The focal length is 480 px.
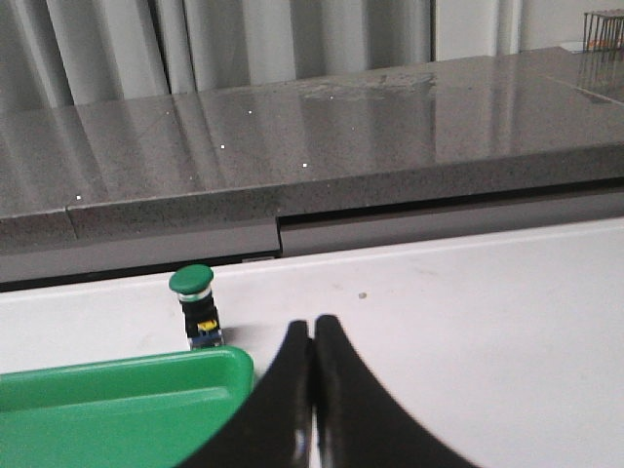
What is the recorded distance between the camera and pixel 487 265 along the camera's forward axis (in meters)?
0.515

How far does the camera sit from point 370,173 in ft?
1.722

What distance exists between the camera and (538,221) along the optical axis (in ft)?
1.884

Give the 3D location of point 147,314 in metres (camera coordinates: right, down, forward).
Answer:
(-0.170, 0.097, 0.509)

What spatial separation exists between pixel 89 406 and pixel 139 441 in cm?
6.7

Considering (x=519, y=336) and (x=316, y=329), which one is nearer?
(x=316, y=329)

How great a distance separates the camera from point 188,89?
1112 millimetres

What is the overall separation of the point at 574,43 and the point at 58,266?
1077 mm

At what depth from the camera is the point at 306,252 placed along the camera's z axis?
586mm

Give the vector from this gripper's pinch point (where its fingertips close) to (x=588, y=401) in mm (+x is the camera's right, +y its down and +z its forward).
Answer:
(199, 97, 233)

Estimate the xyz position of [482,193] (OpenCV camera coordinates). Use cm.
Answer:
(20.1, -3.4, 56.0)

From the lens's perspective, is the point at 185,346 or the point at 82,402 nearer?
the point at 82,402

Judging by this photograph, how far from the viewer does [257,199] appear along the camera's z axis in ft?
1.747

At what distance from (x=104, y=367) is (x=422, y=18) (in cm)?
97.1

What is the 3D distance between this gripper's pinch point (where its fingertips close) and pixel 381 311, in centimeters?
36.1

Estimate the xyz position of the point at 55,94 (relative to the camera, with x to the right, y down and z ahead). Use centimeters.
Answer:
(-58.4, -29.6, 111.5)

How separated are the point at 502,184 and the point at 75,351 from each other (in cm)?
47.4

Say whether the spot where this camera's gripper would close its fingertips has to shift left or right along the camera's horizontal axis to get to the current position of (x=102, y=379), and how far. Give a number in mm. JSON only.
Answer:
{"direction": "left", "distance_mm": 174}

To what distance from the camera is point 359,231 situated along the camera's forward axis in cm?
57.4

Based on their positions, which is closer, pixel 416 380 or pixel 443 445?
pixel 443 445

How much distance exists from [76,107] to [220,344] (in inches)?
34.26

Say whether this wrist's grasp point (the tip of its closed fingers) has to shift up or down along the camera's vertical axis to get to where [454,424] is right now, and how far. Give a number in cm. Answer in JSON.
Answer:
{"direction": "down", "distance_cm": 11.2}

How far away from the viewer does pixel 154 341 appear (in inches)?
18.33

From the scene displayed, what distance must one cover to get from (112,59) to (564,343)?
1074 millimetres

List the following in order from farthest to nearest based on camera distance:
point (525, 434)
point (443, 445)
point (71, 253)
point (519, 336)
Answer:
point (71, 253)
point (519, 336)
point (525, 434)
point (443, 445)

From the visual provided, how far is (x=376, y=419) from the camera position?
0.235ft

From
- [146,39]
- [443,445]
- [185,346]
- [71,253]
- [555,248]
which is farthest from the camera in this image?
[146,39]
